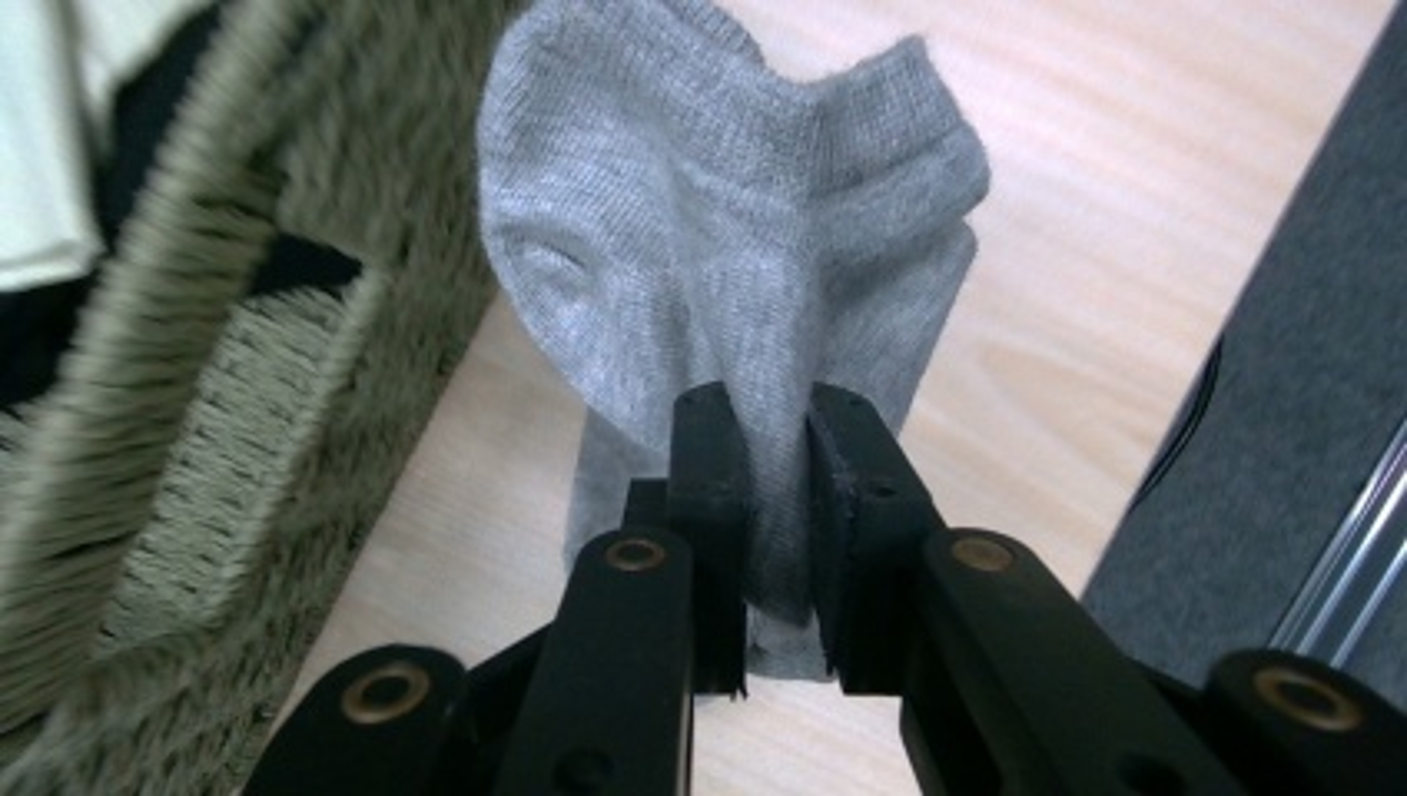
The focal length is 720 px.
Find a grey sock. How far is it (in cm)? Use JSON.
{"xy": [731, 237], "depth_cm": 8.8}
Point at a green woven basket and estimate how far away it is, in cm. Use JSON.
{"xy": [204, 459], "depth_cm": 20.8}
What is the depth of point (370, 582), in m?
0.215
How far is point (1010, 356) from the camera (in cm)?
20.5
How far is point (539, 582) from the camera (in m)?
0.213
